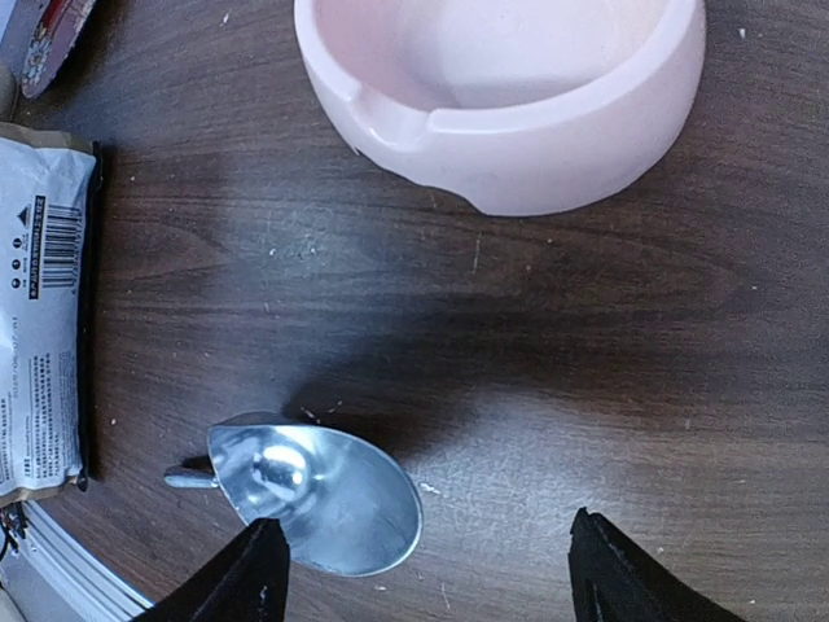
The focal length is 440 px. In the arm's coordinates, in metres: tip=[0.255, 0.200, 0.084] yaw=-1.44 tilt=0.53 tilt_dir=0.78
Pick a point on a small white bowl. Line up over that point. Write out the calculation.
Small white bowl: at (525, 106)
Going straight down, the gripper lands at: (492, 447)
Offset right in the picture ≈ 0.021 m
Offset up in the picture ≈ 0.107 m
Picture right, in the arm's axes = (cos(yaw), sin(yaw)) = (cos(-1.44), sin(-1.44)) = (0.130, -0.991)
Picture up, in the arm's axes = (-sin(yaw), cos(yaw)) = (0.991, 0.130)
Move = offset right × picture right + offset up × picture up = 0.021 × (0.130, -0.991) + 0.107 × (0.991, 0.130) = (0.109, -0.007) m
Target = tip + move = (0.255, 0.200) + (0.109, -0.007) = (0.364, 0.193) m
Length of the move = √(0.109² + (-0.007)²) = 0.109 m
Lined up to begin with (within 0.02 m)? 0.109 ≥ 0.02, so no
